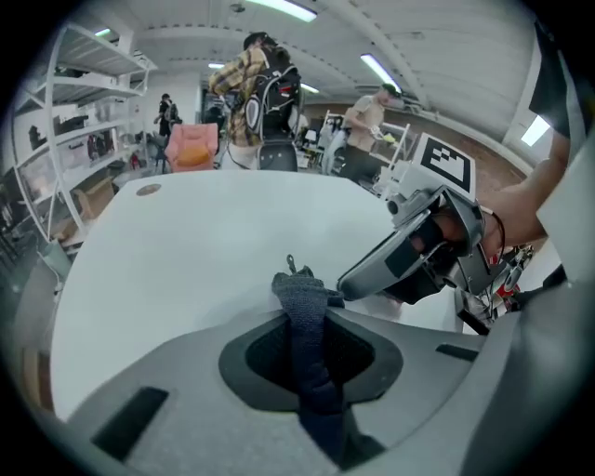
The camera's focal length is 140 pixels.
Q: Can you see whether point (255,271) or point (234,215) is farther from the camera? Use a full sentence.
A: Between point (255,271) and point (234,215), the greater distance from the camera belongs to point (234,215).
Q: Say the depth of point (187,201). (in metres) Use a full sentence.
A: The depth of point (187,201) is 0.212 m.
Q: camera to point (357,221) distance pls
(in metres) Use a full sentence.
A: Relative to the camera, point (357,221) sits at a depth of 0.333 m.
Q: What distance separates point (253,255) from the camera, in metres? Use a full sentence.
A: Point (253,255) lies at roughly 0.175 m from the camera.
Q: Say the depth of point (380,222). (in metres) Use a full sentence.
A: The distance from the camera to point (380,222) is 0.380 m.
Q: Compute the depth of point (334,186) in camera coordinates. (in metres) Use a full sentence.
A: From the viewpoint of this photo, point (334,186) is 0.495 m away.
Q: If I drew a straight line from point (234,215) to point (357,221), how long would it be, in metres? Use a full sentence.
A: The Euclidean distance from point (234,215) to point (357,221) measures 0.274 m.
